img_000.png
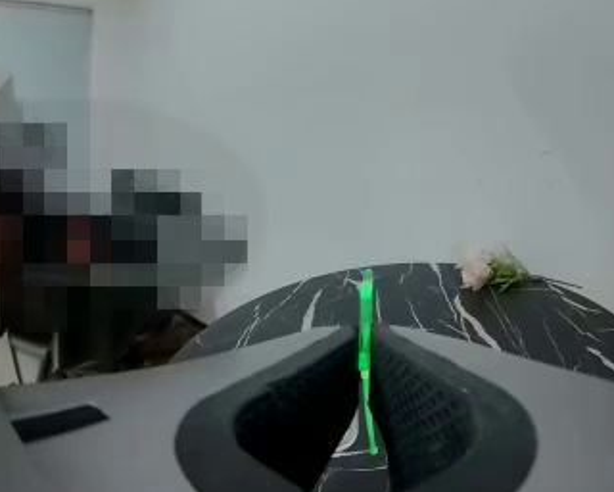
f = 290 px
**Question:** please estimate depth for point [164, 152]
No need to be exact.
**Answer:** 1.70 meters

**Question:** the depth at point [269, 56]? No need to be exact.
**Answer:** 0.98 meters

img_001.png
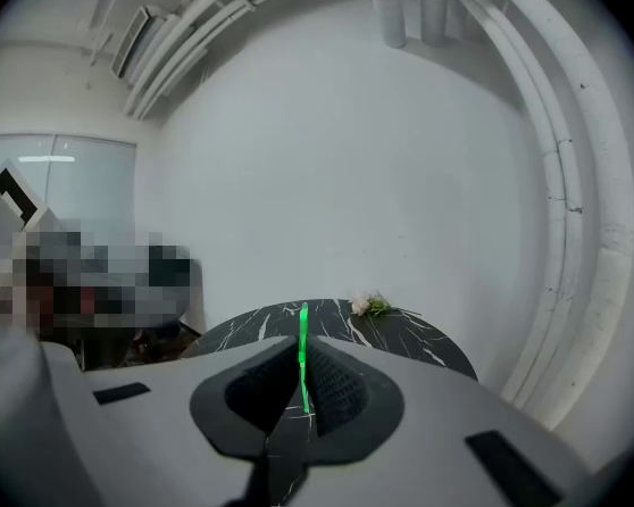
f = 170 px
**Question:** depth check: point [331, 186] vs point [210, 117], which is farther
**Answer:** point [210, 117]

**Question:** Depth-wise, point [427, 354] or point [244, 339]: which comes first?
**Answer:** point [427, 354]

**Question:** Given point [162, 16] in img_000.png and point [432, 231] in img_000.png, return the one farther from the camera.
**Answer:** point [162, 16] in img_000.png

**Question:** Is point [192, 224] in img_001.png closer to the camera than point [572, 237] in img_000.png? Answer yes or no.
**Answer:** no

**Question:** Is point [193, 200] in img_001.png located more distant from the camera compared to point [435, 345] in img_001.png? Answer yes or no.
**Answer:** yes

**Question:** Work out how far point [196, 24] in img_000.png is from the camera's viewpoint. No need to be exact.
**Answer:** 1.24 meters

